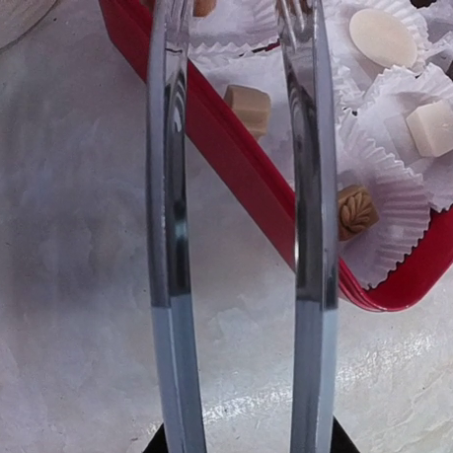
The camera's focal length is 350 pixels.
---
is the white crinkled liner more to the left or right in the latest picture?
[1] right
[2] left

1

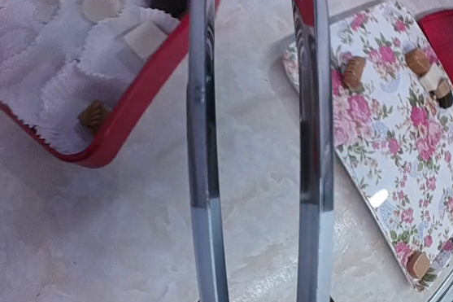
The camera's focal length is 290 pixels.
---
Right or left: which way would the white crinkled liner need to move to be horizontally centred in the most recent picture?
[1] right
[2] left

1

